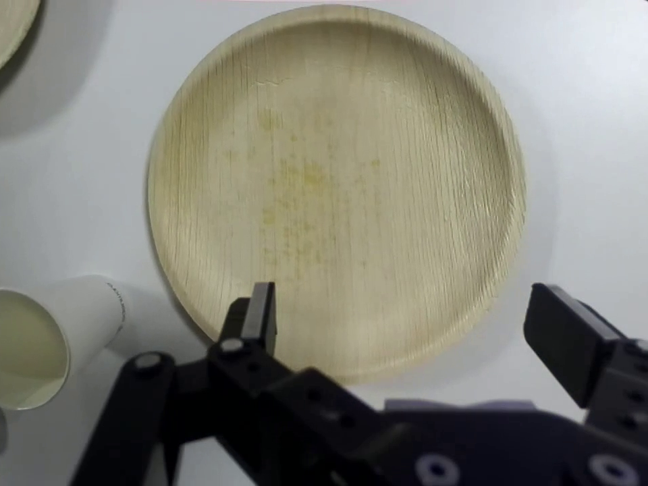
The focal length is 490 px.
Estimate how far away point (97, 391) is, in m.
0.39
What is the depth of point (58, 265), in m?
0.38
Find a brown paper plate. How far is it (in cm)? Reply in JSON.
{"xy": [337, 183], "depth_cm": 32.9}
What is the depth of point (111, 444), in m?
0.09
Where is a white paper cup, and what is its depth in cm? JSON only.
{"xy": [31, 333], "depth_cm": 30.8}
